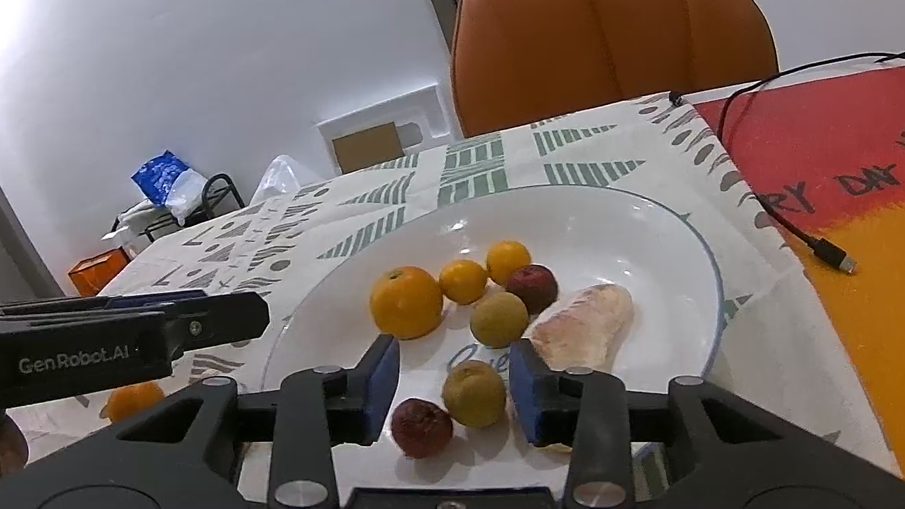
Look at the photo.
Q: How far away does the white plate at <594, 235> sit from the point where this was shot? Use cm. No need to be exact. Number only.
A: 26
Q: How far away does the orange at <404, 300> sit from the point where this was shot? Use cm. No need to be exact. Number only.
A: 25
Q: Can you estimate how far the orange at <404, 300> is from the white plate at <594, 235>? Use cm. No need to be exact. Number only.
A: 10
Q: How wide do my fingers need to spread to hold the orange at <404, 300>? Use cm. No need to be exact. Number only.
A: 4
